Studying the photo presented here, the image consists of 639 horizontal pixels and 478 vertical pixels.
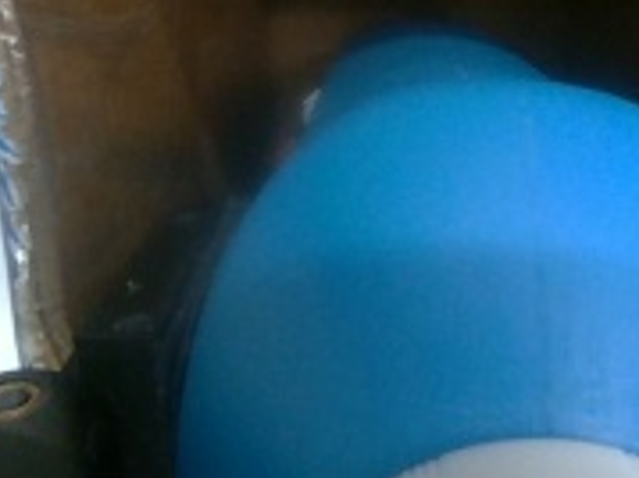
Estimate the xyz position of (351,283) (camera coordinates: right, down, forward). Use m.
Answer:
(0.003, 0.004, 0.067)

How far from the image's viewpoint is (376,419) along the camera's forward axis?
2.46 inches

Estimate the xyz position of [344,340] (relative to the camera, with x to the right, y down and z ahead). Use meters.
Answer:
(0.002, 0.009, 0.066)

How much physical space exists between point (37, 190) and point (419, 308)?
43mm

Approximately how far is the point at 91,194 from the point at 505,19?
0.549ft

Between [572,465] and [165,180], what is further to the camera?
[165,180]

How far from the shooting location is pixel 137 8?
110 millimetres

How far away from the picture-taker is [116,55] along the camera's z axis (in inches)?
4.03

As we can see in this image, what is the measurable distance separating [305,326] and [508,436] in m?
0.02

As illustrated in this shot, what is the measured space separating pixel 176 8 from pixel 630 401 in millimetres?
99

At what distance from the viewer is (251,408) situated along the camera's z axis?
6.9 centimetres

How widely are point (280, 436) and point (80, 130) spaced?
0.150ft

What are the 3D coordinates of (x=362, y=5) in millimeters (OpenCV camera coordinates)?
(13, -70, 228)

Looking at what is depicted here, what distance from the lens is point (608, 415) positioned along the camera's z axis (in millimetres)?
60

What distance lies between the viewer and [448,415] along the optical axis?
6.1cm

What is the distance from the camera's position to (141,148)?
0.10 meters

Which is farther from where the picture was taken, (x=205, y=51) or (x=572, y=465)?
(x=205, y=51)

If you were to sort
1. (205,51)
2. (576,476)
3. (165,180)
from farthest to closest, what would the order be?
(205,51) > (165,180) > (576,476)

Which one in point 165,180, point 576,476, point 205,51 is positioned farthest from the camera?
point 205,51

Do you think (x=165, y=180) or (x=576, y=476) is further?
(x=165, y=180)

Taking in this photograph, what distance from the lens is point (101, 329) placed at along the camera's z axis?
0.07 m

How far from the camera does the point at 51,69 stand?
8.5 centimetres
